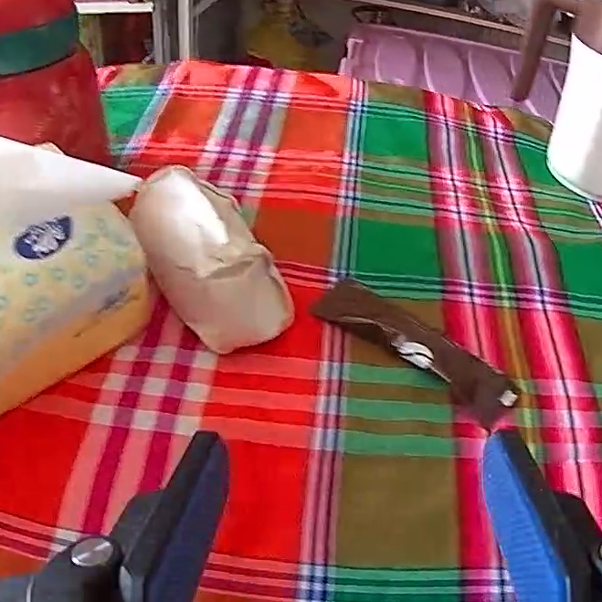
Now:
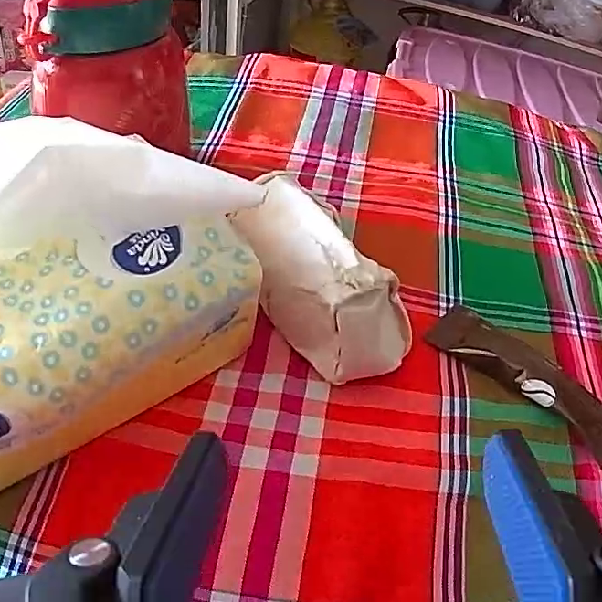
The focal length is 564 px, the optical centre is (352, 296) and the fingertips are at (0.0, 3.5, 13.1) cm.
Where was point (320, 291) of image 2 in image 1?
[195, 267]
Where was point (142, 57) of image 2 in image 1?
[56, 73]
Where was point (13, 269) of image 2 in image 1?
out of view
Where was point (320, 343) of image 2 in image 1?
[202, 316]
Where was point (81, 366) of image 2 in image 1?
out of view
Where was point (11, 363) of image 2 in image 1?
out of view
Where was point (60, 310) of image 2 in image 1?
out of view
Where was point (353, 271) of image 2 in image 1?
[224, 247]
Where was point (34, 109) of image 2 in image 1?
out of view
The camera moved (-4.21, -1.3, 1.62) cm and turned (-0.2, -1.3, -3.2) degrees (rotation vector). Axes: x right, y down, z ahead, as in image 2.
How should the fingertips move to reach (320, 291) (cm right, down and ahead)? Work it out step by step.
In image 1: (195, 267)
Lens distortion: small
With the camera's turn undone = (195, 267) rotated by (0.2, 1.3, 3.2) degrees = (211, 257)
Shift in x = 211 - 320 = -109 px
Pixels from centre = 211 - 352 = -141 px
Depth = (focal length × move right - pixels from centre × move ahead) / shift = (564 × (-4.21) - (-141) × 1.62) / (-109) = (-2374.44 - (-228.42)) / (-109) = -2146.02 / (-109) = 19.7 cm
Right of the camera = (x - centre x) × depth / focal length = (320 - 352) × 19.7 / 564 = -1.1 cm
Down from the camera = (y - centre y) × depth / focal length = (291 - 296) × 19.7 / 564 = -0.2 cm
From the fingertips = (right, down, depth) - fingertips = (-1.1, -0.2, 19.7) - (0.0, 3.5, 13.1) = (-1.1, -3.7, 6.6) cm
Would the fingertips close on that exact spot? no
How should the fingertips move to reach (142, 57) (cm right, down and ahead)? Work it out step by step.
In image 1: (56, 73)
Lens distortion: too large to triangulate
Depth by eye ≈ 21.9 cm
Right of the camera ≈ -9.2 cm
Down from the camera ≈ -10.5 cm
From the fingertips = (right, down, depth) - fingertips = (-9.2, -10.5, 21.9) - (0.0, 3.5, 13.1) = (-9.2, -14.0, 8.8) cm
Would the fingertips close on that exact spot? no
